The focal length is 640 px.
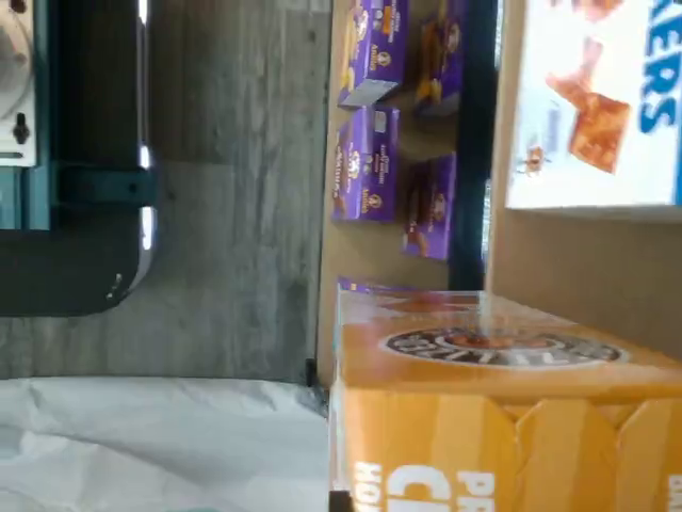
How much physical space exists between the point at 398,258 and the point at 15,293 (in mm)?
558

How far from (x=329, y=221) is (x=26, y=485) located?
1.845ft

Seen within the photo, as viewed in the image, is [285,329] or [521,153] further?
[285,329]

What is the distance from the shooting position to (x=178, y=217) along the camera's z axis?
1.03 metres

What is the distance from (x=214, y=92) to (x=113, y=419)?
538mm

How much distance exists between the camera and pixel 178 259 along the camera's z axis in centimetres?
104.0

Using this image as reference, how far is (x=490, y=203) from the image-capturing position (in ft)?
1.17

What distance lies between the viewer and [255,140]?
1050mm

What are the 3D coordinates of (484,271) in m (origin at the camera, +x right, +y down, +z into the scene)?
(0.076, 0.002, 0.362)

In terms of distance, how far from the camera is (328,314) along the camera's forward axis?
102.6 centimetres

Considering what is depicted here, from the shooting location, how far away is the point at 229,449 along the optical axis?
1018 millimetres

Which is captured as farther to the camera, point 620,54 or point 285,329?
point 285,329

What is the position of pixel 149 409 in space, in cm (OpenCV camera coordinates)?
(-31.1, 21.9, 100.3)

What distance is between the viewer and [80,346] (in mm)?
1022

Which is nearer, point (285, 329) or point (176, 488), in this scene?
point (176, 488)

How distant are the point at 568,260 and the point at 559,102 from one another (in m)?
0.10

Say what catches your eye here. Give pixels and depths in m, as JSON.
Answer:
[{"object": "grey wood-grain floor", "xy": [240, 192], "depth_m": 1.051}]

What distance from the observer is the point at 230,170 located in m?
1.05
